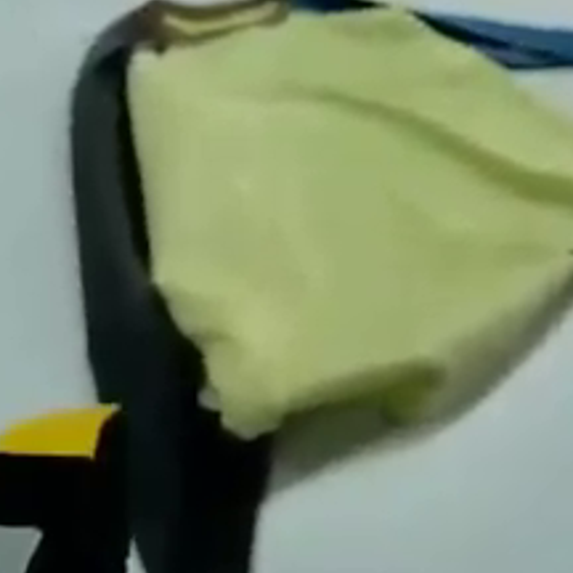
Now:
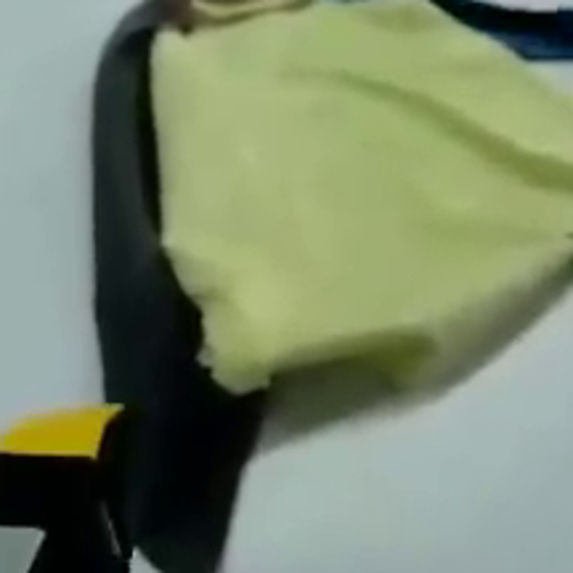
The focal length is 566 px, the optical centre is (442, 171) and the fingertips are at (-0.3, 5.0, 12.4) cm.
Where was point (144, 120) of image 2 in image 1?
[126, 145]
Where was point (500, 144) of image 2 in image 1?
[490, 159]
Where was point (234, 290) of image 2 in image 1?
[234, 326]
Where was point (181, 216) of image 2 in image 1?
[170, 246]
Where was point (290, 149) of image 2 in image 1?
[277, 171]
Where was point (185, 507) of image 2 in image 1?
[203, 560]
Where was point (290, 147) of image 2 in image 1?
[277, 169]
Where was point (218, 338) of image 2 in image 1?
[223, 380]
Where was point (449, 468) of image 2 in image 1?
[465, 499]
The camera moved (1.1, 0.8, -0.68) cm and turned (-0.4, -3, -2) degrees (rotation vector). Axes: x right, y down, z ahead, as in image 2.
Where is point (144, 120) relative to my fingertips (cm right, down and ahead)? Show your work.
Match in image 1: (126, 145)
Lens distortion: too large to triangulate
Depth by eye ~ 29.4 cm
Right of the camera ~ -17.2 cm
Down from the camera ~ -2.9 cm
From the fingertips = (right, down, depth) - fingertips = (-17.2, -2.9, 29.4) - (-0.3, 5.0, 12.4) = (-16.9, -7.9, 17.0) cm
Would the fingertips close on that exact spot? no
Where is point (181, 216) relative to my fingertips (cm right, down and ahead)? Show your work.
Match in image 1: (170, 246)
Lens distortion: too large to triangulate
Depth by eye ~ 24.6 cm
Right of the camera ~ -12.3 cm
Down from the camera ~ 2.1 cm
From the fingertips = (right, down, depth) - fingertips = (-12.3, 2.1, 24.6) - (-0.3, 5.0, 12.4) = (-12.0, -2.9, 12.2) cm
Would the fingertips close on that exact spot? no
